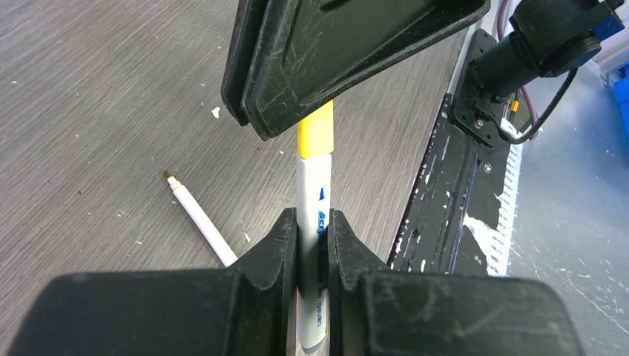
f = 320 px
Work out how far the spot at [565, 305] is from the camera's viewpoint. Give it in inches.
~13.5in
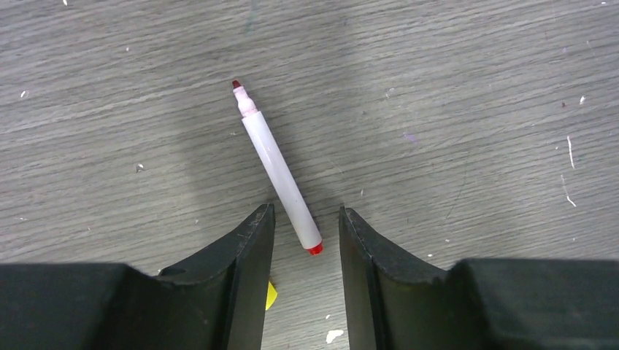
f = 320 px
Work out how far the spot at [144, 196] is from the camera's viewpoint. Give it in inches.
~5.7in
